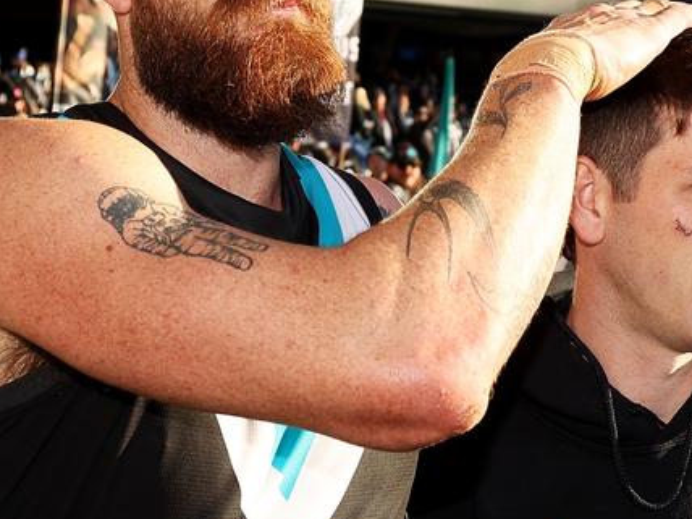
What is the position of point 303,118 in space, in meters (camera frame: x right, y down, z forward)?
(-0.05, -0.16, 1.80)

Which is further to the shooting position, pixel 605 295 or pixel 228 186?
pixel 605 295

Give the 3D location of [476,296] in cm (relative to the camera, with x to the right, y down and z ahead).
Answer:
(12, 3, 147)

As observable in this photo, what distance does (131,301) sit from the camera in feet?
5.00

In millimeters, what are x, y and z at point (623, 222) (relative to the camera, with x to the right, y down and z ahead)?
(413, -55, 2440)

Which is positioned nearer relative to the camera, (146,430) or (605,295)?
(146,430)

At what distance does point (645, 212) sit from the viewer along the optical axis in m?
2.41

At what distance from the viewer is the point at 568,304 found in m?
2.75

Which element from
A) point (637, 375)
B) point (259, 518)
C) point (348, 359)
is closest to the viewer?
point (348, 359)

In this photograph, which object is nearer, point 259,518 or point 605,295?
point 259,518

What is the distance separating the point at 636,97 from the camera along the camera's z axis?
243 cm

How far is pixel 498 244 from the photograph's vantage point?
149 cm

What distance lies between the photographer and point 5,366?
5.43 ft

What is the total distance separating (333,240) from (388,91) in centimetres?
2930

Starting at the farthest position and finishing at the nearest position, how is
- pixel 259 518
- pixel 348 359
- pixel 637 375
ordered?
pixel 637 375 > pixel 259 518 > pixel 348 359

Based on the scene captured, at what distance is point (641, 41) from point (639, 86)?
0.61 m

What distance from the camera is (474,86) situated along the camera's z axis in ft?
125

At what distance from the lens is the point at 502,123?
160cm

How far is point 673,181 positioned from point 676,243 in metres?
0.09

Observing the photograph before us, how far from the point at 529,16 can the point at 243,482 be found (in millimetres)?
37067

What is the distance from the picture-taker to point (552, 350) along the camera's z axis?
2.47 meters

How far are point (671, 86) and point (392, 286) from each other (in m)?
1.07

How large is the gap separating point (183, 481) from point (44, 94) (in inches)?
761
